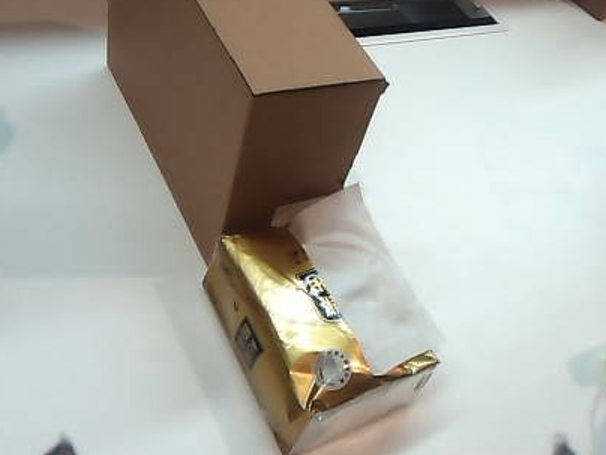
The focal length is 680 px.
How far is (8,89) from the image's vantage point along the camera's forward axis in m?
0.567

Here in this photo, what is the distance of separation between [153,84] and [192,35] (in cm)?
9.8

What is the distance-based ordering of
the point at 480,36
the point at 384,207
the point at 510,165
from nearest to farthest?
the point at 384,207 → the point at 510,165 → the point at 480,36

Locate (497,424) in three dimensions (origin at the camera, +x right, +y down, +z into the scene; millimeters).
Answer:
(138, 140, 481)

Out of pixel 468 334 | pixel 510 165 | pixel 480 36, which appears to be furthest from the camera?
pixel 480 36

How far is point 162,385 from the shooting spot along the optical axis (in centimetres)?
44.0

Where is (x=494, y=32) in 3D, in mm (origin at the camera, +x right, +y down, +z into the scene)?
(248, -254, 856)

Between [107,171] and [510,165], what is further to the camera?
[510,165]

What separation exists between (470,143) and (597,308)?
0.686ft

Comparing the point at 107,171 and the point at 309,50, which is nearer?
the point at 309,50

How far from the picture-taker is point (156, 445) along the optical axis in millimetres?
416

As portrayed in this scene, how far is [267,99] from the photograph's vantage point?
0.377 metres

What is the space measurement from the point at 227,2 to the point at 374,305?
212 millimetres

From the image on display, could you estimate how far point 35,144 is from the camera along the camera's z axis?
21.14 inches

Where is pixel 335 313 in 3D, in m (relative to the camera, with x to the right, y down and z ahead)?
(0.020, 0.053, 0.425)

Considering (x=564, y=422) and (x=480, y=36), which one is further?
(x=480, y=36)

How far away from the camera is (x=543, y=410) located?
0.498 metres

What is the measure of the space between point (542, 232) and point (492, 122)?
153 millimetres

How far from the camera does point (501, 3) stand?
91.5cm

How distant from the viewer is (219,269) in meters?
0.459

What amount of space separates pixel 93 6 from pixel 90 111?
14.8 centimetres

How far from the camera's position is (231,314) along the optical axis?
45.2 centimetres

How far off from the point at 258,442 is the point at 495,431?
0.554 ft
